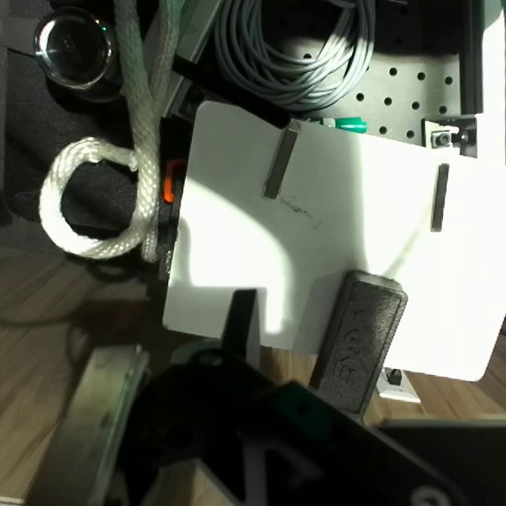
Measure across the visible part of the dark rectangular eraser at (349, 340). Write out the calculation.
Actual size ≈ 5.6 cm
Endpoints: (325, 332), (387, 353)
Size in pixels = sqrt((387 - 325)^2 + (353 - 332)^2) = 65 px
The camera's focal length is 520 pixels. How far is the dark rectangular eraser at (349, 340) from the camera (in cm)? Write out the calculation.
Distance = focal length * actual size / size in pixels = 520 * 5.6 / 65 = 44.8 cm
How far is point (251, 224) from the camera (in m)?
0.434
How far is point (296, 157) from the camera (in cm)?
42.0
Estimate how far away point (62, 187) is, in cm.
46.0
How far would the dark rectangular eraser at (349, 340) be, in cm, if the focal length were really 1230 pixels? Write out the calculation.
Distance = focal length * actual size / size in pixels = 1230 * 5.6 / 65 = 106.0 cm
